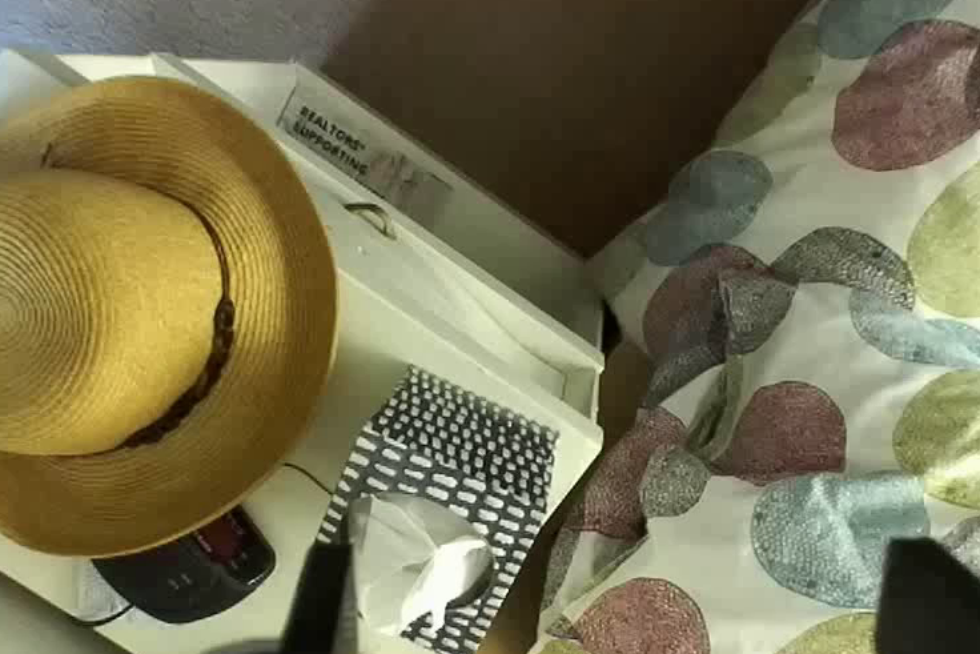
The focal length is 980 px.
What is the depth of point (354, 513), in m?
0.552
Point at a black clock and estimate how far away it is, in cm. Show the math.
Position in the image: (201, 570)
Opposite edges: (123, 599), (270, 545)
Size in pixels = √((270 - 123)² + (599 - 545)²) = 157 px
Physical size ≈ 11.6 cm
Distance from the camera = focal length × physical size / size in pixels = 980 × 11.6 / 157 = 72.4 cm
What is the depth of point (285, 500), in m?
0.697
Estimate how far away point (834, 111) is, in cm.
91.4
